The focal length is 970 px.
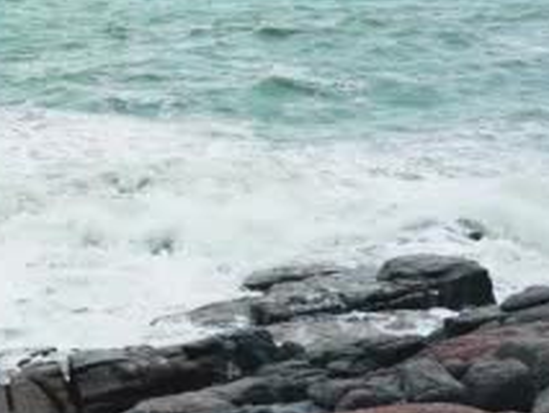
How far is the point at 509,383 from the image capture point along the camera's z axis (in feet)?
27.2

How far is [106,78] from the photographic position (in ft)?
90.2

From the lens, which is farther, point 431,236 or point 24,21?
point 24,21

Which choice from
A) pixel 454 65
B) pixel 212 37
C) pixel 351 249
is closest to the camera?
pixel 351 249

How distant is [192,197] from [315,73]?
42.7 ft

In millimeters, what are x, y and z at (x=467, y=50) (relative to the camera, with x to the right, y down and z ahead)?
(6304, -5239, 33870)

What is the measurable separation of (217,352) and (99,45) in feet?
87.3

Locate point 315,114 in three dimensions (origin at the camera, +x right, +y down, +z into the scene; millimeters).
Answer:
(944, -2197, 23678)

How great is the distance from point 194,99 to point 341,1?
30.7m

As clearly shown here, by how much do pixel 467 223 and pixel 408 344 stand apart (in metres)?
6.48

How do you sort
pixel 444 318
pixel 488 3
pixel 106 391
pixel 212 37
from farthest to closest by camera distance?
pixel 488 3 → pixel 212 37 → pixel 444 318 → pixel 106 391

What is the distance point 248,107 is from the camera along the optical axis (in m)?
24.3

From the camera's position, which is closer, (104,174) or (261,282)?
(261,282)

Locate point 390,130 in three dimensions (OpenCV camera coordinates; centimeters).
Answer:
(250, -171, 2232)

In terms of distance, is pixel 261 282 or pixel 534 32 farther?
pixel 534 32

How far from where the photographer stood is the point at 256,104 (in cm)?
2462

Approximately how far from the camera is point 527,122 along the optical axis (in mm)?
23269

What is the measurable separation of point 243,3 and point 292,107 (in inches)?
1138

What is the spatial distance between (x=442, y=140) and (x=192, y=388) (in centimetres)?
1304

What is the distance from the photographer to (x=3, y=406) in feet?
29.0

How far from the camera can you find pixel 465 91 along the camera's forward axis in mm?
26768

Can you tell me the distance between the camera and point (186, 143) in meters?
20.3

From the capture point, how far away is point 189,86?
1048 inches
